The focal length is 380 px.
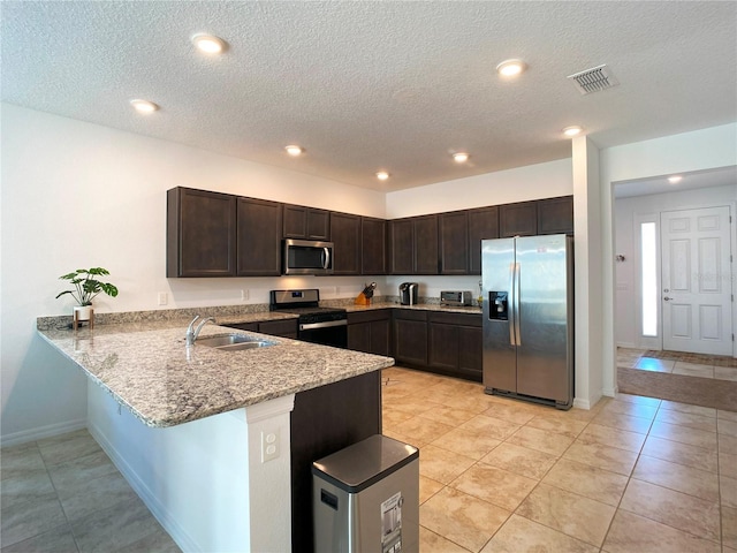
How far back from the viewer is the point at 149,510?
2.17 meters

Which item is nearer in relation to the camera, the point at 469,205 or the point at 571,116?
the point at 571,116

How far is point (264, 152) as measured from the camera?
4082 mm

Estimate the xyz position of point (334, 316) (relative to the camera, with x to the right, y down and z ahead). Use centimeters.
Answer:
(-39, 46, 442)

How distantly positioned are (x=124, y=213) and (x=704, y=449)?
5.09 m

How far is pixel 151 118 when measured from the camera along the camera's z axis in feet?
10.4

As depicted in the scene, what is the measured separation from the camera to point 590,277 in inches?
146

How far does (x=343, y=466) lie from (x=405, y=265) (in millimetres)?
4213

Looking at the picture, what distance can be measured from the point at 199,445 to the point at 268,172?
357cm

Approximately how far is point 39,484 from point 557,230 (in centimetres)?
489

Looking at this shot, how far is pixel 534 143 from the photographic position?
12.7 ft

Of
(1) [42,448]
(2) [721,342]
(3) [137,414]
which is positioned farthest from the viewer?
(2) [721,342]

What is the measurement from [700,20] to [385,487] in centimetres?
278

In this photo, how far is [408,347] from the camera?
203 inches

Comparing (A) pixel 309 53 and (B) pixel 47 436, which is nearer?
(A) pixel 309 53

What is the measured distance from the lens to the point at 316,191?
5.08 metres

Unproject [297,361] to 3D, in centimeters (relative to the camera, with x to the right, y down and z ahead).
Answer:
(-34, 40, 182)

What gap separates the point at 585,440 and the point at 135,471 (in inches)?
126

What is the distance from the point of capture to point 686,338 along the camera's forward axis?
238 inches

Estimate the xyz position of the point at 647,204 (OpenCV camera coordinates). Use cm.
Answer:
(461, -119, 631)

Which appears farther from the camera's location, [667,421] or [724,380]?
[724,380]

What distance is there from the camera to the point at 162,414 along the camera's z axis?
1.12 metres

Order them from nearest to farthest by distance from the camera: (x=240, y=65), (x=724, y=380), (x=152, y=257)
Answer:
(x=240, y=65), (x=152, y=257), (x=724, y=380)
